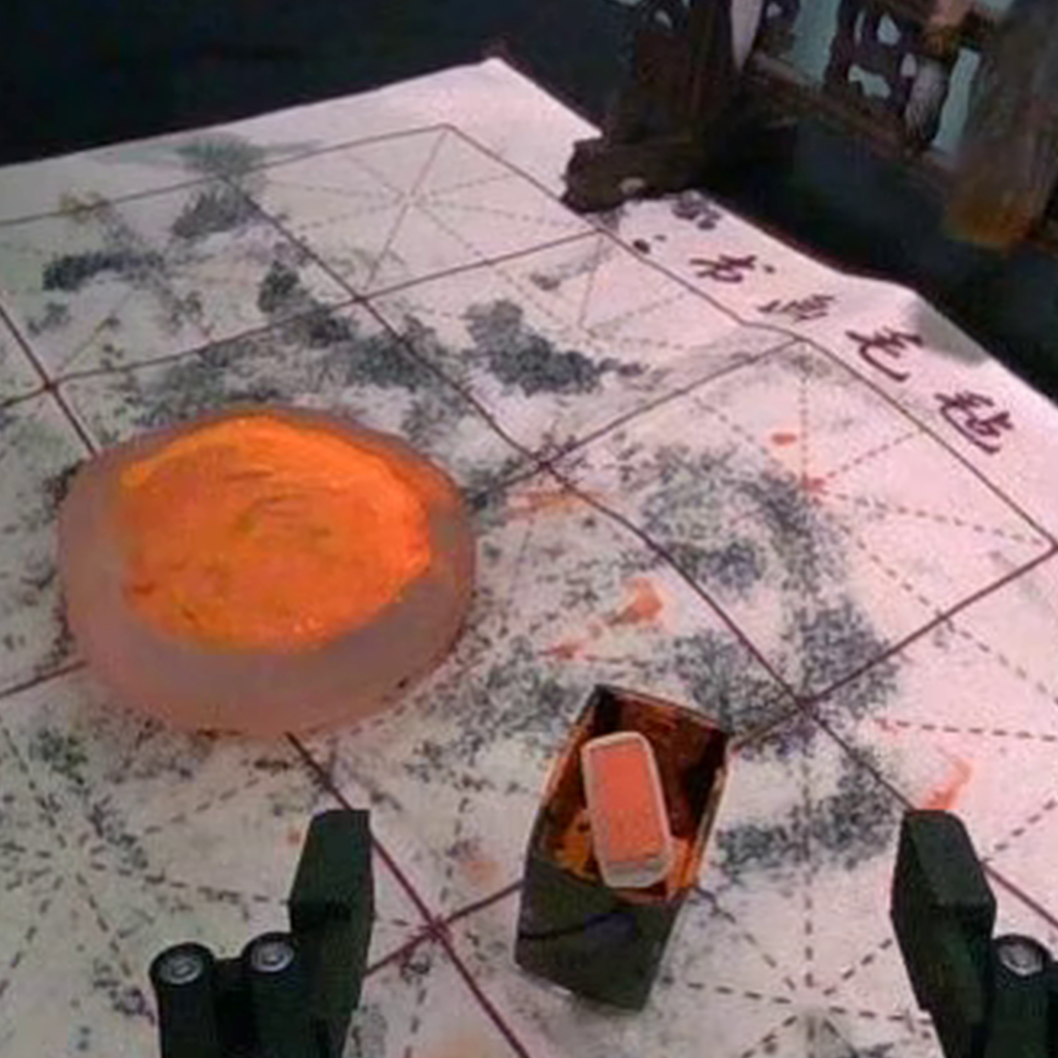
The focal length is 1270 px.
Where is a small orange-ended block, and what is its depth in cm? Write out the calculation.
Location: (624, 811)
Opposite edges: (611, 737), (641, 889)
Apparent size = √((641 - 611)² + (889 - 737)²) = 155 px
Actual size ≈ 2.2 cm
Depth = focal length · actual size / apparent size = 1270 · 2.2 / 155 = 18.0 cm
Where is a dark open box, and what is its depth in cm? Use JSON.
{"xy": [601, 943], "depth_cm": 20.9}
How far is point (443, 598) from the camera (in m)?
0.284
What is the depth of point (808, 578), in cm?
31.5
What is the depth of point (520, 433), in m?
0.355
